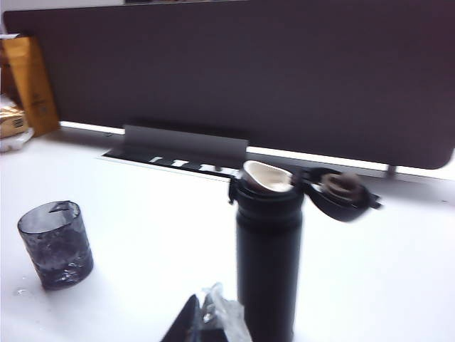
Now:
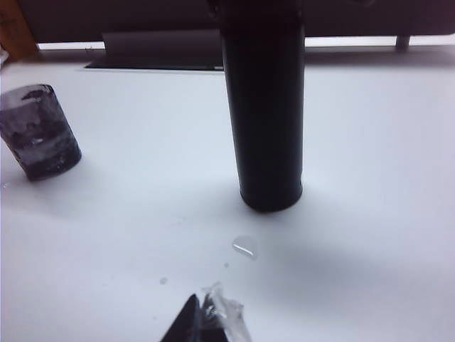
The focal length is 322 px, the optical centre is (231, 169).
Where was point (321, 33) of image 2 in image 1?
[319, 152]
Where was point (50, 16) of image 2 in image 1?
[78, 102]
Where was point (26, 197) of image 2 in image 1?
[39, 309]
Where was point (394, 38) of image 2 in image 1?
[384, 165]
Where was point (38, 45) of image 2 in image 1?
[60, 122]
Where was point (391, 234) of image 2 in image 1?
out of view
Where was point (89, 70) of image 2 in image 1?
[109, 160]
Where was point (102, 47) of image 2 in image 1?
[121, 133]
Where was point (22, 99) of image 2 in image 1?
[50, 212]
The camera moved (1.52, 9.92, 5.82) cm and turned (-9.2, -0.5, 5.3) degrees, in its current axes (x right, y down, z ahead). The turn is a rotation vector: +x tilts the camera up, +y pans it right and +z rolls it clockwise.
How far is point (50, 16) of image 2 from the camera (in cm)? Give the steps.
Match in image 1: (78, 102)
Lens distortion: small
Corrected for the turn = (78, 102) rotated by (9.2, 0.5, -5.3) degrees = (67, 61)
Shift in y = 61 - 16 = 45 px
Pixels from centre = 61 - 169 = -108 px
Depth = (focal length × move down - pixels from centre × move ahead) / shift = (322 × 9.92 - (-108) × 5.82) / 45 = (3194.24 - (-628.56)) / 45 = 3822.8 / 45 = 85.0 cm
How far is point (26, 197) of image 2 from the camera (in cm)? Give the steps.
Match in image 1: (39, 309)
Lens distortion: small
Corrected for the turn = (39, 309) rotated by (9.2, 0.5, -5.3) degrees = (64, 266)
Shift in y = 266 - 197 = 69 px
Pixels from centre = 266 - 169 = 97 px
Depth = (focal length × move down - pixels from centre × move ahead) / shift = (322 × 9.92 - 97 × 5.82) / 69 = (3194.24 - 564.54) / 69 = 2629.7 / 69 = 38.1 cm
